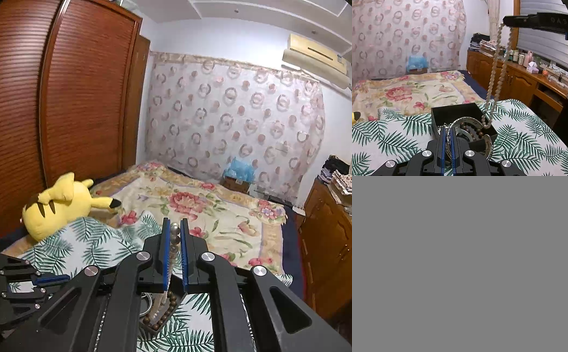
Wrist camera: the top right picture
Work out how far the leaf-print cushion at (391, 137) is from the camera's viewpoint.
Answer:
~248 millimeters.
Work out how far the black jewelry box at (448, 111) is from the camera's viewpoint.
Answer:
~314 millimeters.
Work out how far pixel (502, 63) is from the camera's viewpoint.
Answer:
~1554 millimeters.
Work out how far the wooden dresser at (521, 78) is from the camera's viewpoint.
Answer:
~1306 millimeters.
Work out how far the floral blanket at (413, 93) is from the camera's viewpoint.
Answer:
~1016 millimeters.
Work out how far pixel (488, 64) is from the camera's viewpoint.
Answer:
~1814 millimeters.
